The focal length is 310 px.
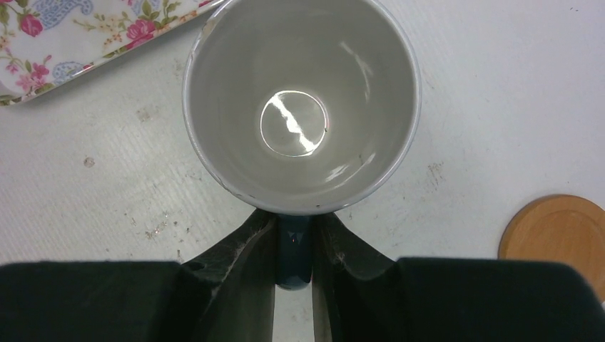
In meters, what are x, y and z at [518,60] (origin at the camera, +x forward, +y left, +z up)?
(0.216, -0.154, 0.078)

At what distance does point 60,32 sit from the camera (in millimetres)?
192

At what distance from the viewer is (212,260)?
78mm

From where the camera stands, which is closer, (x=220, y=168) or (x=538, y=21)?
(x=220, y=168)

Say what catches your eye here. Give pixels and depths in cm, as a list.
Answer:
- floral tray (71, 35): 19.2 cm
- light blue cup (300, 107): 15.4 cm

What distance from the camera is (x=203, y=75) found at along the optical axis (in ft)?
0.355

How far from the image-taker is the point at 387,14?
0.349 ft

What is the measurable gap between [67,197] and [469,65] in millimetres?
284

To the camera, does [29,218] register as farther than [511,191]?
No

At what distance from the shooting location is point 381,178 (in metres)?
0.109

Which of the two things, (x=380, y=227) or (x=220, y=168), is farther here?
(x=380, y=227)

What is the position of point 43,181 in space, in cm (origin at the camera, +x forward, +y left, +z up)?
(19.7, 16.6, -0.7)

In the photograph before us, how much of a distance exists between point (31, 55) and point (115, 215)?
112mm

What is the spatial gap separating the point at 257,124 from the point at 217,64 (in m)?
0.040

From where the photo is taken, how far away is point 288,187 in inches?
5.18

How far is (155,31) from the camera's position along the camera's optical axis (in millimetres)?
188

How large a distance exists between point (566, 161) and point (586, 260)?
73mm

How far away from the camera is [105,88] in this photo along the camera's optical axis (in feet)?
0.648
